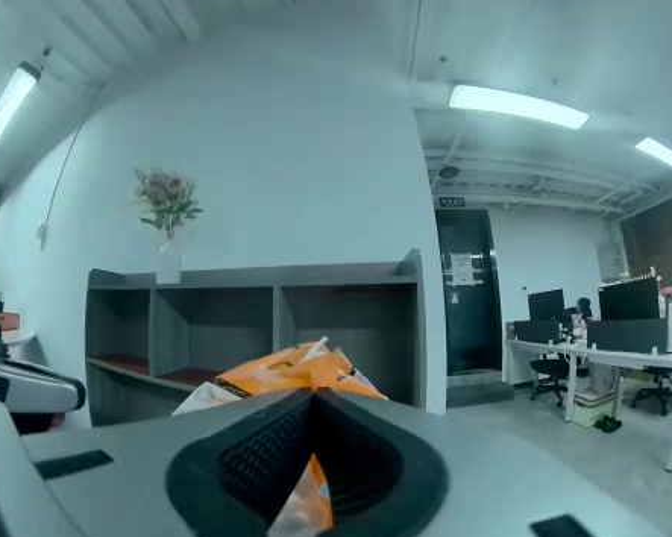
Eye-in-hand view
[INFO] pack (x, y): [292, 386]
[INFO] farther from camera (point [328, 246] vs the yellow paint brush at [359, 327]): can't see any yellow paint brush
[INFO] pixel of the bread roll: bread roll not visible
